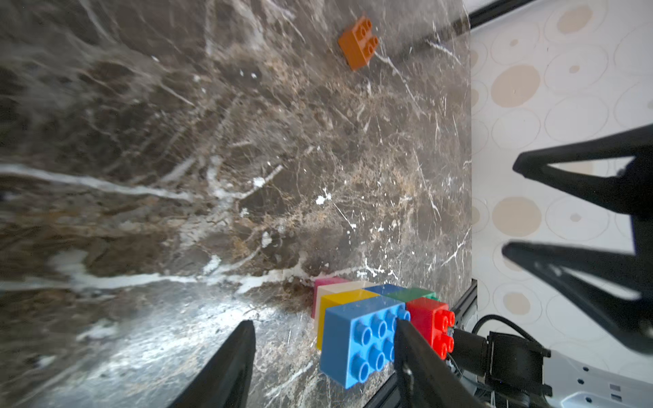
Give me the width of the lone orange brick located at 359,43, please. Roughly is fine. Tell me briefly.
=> roughly 4 cm
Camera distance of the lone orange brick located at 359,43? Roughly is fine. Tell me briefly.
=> Roughly 22 cm from the viewpoint.
